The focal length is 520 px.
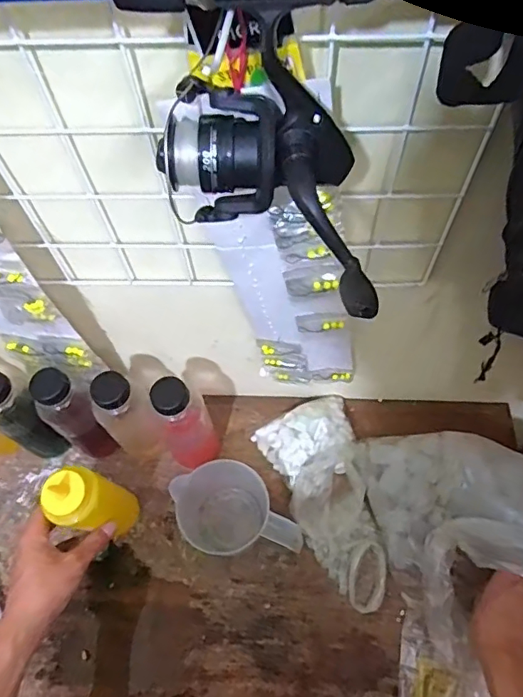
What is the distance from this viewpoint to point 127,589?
63.5 cm

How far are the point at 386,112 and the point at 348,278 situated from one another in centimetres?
12.3

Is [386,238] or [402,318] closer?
[386,238]

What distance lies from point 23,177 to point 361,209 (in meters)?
0.259

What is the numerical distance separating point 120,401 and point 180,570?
0.788ft

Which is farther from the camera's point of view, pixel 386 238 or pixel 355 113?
pixel 386 238

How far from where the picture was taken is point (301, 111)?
268 millimetres

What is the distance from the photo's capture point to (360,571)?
62.4 centimetres

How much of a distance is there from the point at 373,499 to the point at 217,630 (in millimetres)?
245

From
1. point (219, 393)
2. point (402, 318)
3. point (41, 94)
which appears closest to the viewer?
point (41, 94)

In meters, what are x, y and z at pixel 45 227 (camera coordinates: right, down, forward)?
(-0.182, -0.102, 0.434)

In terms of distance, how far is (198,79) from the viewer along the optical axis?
0.930 feet

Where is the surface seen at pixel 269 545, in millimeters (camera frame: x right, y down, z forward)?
(10, 247, 647)

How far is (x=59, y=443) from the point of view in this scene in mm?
709

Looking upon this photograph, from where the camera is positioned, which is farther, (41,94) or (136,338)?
(136,338)

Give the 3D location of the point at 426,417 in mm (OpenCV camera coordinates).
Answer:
(230, 96, 720)

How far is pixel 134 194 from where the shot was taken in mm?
395

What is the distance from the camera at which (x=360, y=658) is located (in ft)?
1.936

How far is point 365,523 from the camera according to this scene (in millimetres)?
647

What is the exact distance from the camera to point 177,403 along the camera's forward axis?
54.9cm

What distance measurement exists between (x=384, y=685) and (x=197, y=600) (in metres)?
0.232

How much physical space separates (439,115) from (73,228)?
0.974 ft

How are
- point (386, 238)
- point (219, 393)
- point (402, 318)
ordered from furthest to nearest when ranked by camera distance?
point (219, 393), point (402, 318), point (386, 238)
